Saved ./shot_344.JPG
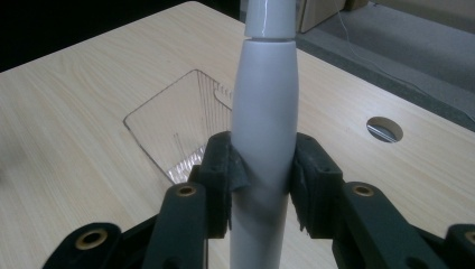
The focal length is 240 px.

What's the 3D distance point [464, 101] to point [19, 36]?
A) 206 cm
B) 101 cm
A
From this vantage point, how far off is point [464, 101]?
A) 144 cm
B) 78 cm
A
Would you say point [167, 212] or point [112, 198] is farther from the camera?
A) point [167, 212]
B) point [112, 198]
B
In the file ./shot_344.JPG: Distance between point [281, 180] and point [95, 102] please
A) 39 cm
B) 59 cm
A
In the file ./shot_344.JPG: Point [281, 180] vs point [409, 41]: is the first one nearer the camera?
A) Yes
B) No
A
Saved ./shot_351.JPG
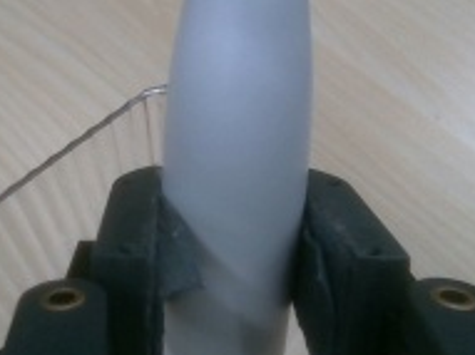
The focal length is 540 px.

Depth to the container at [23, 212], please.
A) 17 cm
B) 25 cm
B
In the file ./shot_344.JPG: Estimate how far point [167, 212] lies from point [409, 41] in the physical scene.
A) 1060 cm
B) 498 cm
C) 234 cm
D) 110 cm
C
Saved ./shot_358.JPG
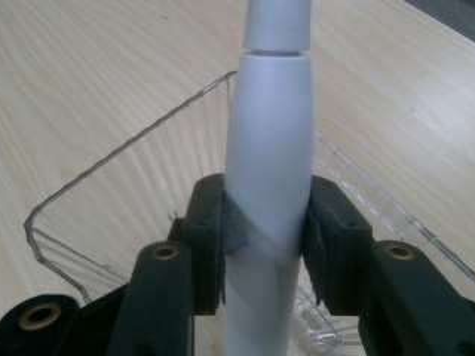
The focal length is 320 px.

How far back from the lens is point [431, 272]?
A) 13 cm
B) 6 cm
B
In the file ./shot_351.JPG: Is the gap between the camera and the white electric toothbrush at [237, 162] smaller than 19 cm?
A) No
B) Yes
B
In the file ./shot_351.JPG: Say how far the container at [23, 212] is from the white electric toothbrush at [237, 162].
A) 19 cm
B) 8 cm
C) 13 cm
A
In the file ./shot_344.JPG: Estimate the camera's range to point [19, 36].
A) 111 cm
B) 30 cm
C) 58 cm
C
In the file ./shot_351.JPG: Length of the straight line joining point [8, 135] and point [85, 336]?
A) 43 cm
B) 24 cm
B
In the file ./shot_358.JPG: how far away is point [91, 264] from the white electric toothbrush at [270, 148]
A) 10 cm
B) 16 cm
B
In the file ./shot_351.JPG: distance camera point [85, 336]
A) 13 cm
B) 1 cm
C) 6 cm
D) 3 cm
C
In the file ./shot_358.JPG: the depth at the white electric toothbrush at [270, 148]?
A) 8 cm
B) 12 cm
A
